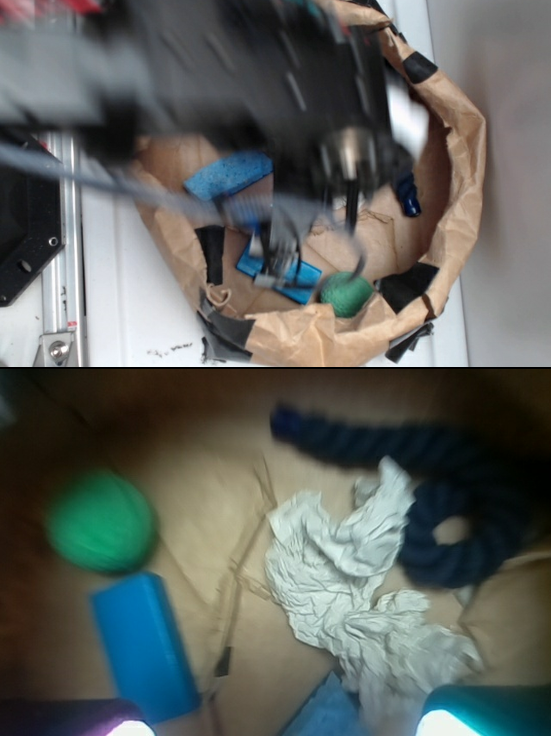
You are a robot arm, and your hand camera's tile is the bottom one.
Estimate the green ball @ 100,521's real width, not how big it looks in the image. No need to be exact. Around 4 cm.
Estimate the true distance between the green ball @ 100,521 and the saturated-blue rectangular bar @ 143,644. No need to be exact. Around 5 cm.
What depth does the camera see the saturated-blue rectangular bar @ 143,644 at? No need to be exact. Around 14 cm.
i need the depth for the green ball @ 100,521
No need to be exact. Around 13 cm.
